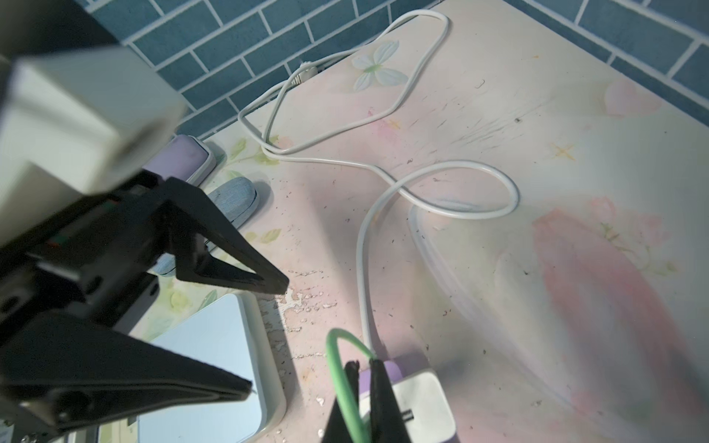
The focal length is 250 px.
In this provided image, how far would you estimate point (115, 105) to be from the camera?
67 millimetres

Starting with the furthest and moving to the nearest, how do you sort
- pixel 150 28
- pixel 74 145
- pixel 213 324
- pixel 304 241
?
pixel 150 28 > pixel 304 241 > pixel 213 324 > pixel 74 145

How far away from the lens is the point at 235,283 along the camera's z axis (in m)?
0.154

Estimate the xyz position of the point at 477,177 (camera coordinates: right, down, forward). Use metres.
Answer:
(0.138, -0.057, 0.288)

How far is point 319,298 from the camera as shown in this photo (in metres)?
0.274

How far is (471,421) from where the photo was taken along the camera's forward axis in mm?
203

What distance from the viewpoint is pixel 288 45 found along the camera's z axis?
1.478 ft

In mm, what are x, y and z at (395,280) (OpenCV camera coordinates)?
(40, 50, 263)

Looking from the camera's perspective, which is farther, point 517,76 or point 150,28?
point 150,28

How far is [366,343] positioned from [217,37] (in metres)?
0.487

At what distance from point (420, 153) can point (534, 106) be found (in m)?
0.149

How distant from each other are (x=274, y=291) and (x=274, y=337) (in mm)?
136

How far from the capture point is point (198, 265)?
146 mm

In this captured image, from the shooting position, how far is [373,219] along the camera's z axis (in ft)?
0.974

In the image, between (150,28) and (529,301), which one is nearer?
(529,301)

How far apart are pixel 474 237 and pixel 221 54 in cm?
48.2

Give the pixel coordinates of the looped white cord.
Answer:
[360,268]

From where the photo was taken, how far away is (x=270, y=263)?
156mm
